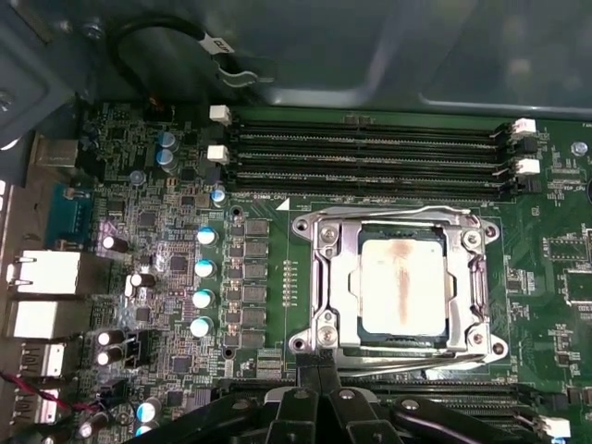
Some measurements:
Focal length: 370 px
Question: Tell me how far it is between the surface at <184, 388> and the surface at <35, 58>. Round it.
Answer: ~14 centimetres

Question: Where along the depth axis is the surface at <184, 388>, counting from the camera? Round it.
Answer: ~16 centimetres

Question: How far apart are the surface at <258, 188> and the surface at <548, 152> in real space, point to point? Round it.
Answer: ~15 centimetres

